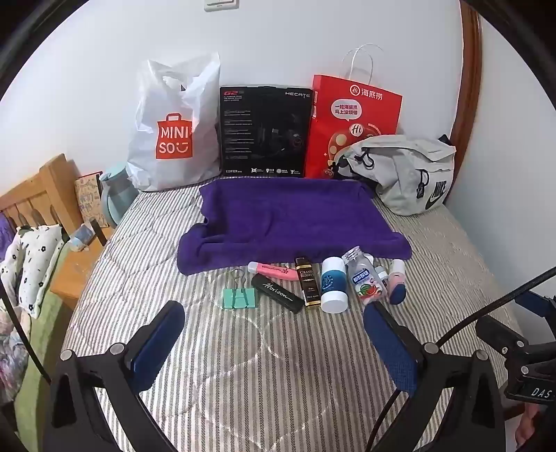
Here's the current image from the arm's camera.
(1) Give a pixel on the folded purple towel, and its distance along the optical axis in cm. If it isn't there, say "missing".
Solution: (292, 216), 41.4 centimetres
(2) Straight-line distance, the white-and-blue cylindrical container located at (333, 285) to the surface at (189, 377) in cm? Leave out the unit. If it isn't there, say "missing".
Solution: 21.3
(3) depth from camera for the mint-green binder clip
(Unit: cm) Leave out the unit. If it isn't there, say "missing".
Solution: 27.2
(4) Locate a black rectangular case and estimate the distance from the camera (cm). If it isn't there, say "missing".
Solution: (278, 294), 28.0 centimetres
